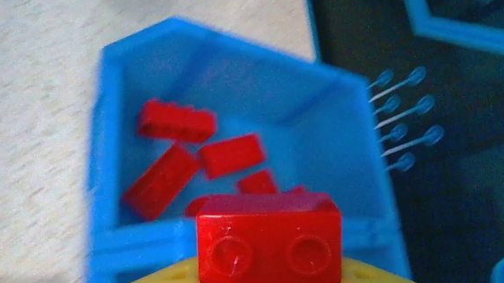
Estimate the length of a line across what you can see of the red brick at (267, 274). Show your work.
Physical span ≈ 3.1 cm
Edge pixels: (199, 274), (341, 274)
Span in the image = 341 − 199 = 142 px
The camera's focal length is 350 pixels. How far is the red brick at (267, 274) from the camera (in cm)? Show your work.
Depth = focal length × physical span / span in the image = 350 × 3.1 / 142 = 7.6 cm
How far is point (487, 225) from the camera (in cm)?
32.0
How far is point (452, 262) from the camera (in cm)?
34.2
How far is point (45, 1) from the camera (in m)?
0.306
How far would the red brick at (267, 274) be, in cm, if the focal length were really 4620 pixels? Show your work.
Depth = focal length × physical span / span in the image = 4620 × 3.1 / 142 = 100.9 cm
